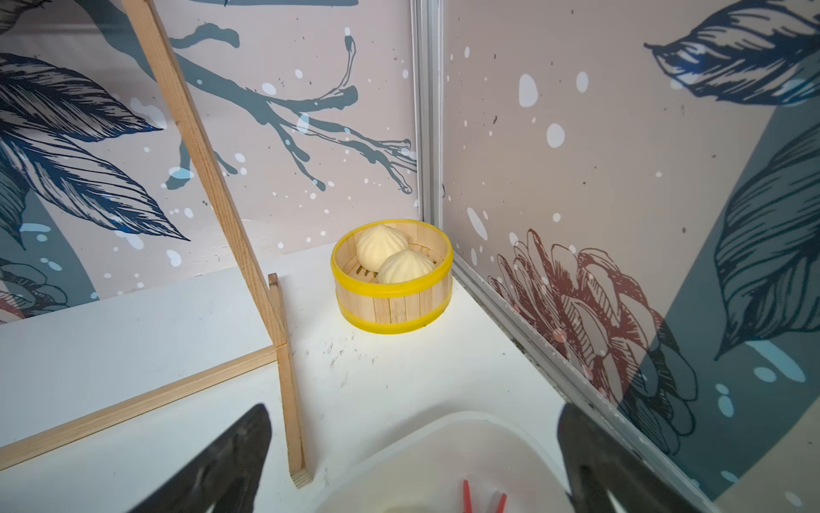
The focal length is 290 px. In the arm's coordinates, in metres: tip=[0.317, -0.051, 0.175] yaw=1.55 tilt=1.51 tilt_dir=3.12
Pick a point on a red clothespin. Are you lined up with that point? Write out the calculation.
Red clothespin: pixel (467, 495)
Where the gripper would land, going straight down: below the picture
Offset right in the picture ≈ 0.036 m
Offset up in the picture ≈ 0.041 m
Picture right, in the arm's axes = (cos(yaw), sin(yaw)) = (cos(1.55), sin(1.55)) = (0.021, 1.000)
Picture up, in the arm's axes = (-sin(yaw), cos(yaw)) = (-1.000, 0.021)
Move = offset right × picture right + offset up × picture up = 0.036 × (0.021, 1.000) + 0.041 × (-1.000, 0.021) = (-0.040, 0.037) m
New position = tip + move = (0.317, -0.051) + (-0.040, 0.037) = (0.277, -0.014) m
Distance to move = √((-0.040)² + 0.037²) = 0.054 m
Lined up (within 0.02 m)? 0.054 ≥ 0.02, so no
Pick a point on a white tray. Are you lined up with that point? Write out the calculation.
White tray: pixel (427, 466)
Where the gripper would land, going straight down: below the picture
Offset right in the picture ≈ 0.007 m
Offset up in the picture ≈ 0.047 m
Picture right, in the arm's axes = (cos(yaw), sin(yaw)) = (cos(1.55), sin(1.55)) = (0.021, 1.000)
Picture up, in the arm's axes = (-sin(yaw), cos(yaw)) = (-1.000, 0.021)
Move = offset right × picture right + offset up × picture up = 0.007 × (0.021, 1.000) + 0.047 × (-1.000, 0.021) = (-0.047, 0.008) m
New position = tip + move = (0.317, -0.051) + (-0.047, 0.008) = (0.270, -0.043) m
Distance to move = √((-0.047)² + 0.008²) = 0.048 m
Lined up (within 0.02 m)? 0.048 ≥ 0.02, so no
